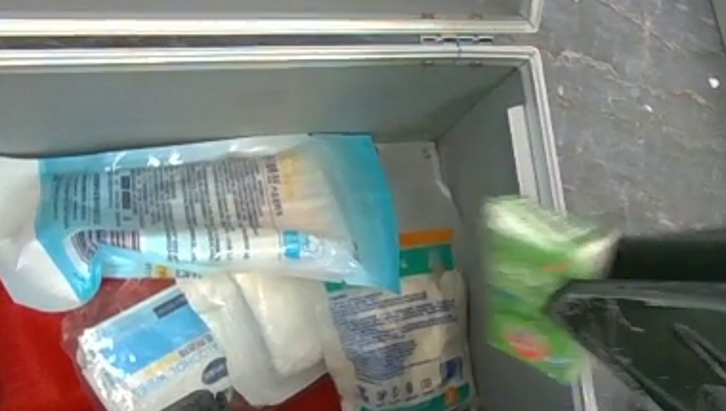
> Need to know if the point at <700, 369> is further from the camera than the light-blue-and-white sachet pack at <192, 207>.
no
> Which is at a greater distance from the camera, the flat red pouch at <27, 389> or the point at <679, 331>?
the flat red pouch at <27, 389>
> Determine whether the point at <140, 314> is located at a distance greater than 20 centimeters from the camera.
yes
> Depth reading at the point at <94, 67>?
30.0 centimeters
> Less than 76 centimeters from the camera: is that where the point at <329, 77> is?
yes
